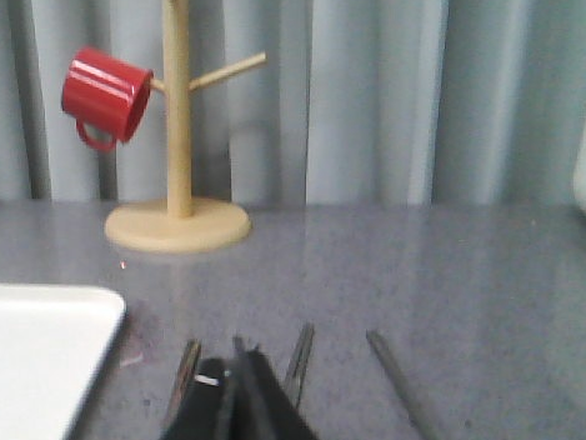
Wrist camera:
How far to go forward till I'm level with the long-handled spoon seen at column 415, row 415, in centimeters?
about 18.1 cm
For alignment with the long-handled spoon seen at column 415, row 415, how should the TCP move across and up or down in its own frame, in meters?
right: 0.098 m / down: 0.138 m
